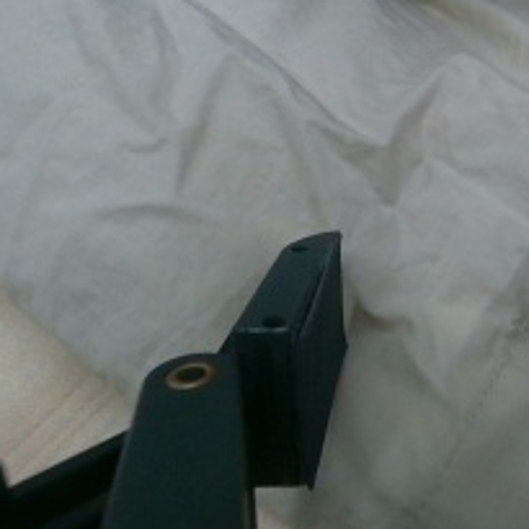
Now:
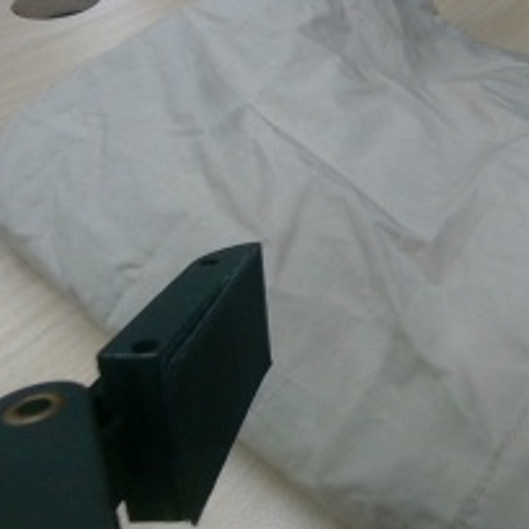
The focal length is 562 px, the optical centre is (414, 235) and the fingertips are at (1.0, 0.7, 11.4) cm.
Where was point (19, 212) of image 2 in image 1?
out of view
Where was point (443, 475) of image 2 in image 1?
[397, 443]
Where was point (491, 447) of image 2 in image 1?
[458, 409]
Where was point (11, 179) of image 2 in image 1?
out of view
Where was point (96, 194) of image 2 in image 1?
out of view
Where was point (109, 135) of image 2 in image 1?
out of view
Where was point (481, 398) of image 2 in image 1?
[444, 352]
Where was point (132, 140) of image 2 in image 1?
out of view
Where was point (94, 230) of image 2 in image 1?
out of view
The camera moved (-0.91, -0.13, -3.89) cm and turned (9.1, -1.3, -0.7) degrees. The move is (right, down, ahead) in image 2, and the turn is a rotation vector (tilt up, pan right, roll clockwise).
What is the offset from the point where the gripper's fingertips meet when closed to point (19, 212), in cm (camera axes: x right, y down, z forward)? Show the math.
In image 1: out of view, so can't triangulate
Depth by eye ≈ 18.5 cm
Right of the camera ≈ -13.2 cm
Down from the camera ≈ -0.8 cm
From the fingertips = (right, down, depth) - fingertips = (-13.2, -0.8, 18.5) - (1.0, 0.7, 11.4) = (-14.2, -1.5, 7.1) cm
Between the fingers? no
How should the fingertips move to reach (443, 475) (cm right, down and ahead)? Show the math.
In image 1: (397, 443)
Lens distortion: small
Corrected for the turn = (397, 443) rotated by (-9.1, 1.3, 0.7) degrees = (406, 551)
Parallax in y = 551 - 475 = 76 px
Pixels from centre = 551 - 235 = 316 px
Depth = (focal length × move down - pixels from centre × move ahead) / parallax = (562 × (-0.13) - 316 × (-3.89)) / 76 = (-73.06 - (-1229.24)) / 76 = 1156.18 / 76 = 15.2 cm
Right of the camera = (x - centre x) × depth / focal length = (443 - 414) × 15.2 / 562 = 0.8 cm
Down from the camera = (y - centre y) × depth / focal length = (475 - 235) × 15.2 / 562 = 6.5 cm
From the fingertips = (right, down, depth) - fingertips = (0.8, 6.5, 15.2) - (1.0, 0.7, 11.4) = (-0.2, 5.8, 3.8) cm
Between the fingers? no
